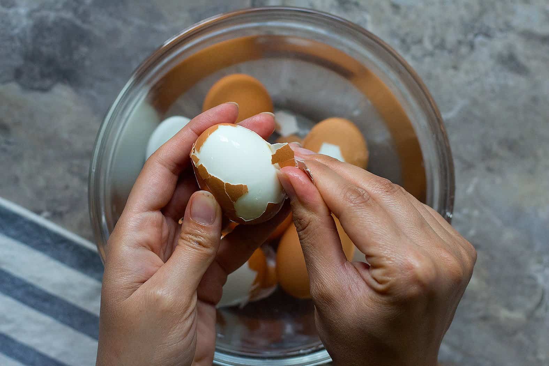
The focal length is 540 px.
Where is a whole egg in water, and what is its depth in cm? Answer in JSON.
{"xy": [240, 95], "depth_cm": 34.7}
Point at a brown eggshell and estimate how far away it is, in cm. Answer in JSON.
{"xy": [235, 190], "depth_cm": 26.3}
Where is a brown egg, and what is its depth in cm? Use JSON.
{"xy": [297, 261], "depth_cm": 33.5}
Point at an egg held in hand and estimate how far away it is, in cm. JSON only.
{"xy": [241, 172], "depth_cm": 26.1}
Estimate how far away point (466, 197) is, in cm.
38.8
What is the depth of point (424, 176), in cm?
35.8
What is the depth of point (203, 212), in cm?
26.3
